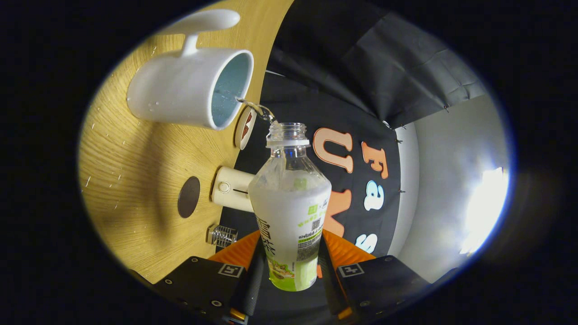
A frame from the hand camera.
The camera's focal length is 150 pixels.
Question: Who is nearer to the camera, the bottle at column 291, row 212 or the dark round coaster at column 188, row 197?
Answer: The bottle

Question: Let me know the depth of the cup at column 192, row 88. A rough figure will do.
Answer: Roughly 50 mm

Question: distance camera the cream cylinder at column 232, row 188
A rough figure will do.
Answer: Roughly 376 mm

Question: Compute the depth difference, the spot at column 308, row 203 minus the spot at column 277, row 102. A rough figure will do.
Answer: Roughly -748 mm

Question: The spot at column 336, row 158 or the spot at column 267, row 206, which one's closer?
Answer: The spot at column 267, row 206

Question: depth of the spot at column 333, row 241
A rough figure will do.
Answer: Roughly 107 mm

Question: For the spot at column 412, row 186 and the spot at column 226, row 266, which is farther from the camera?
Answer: The spot at column 412, row 186

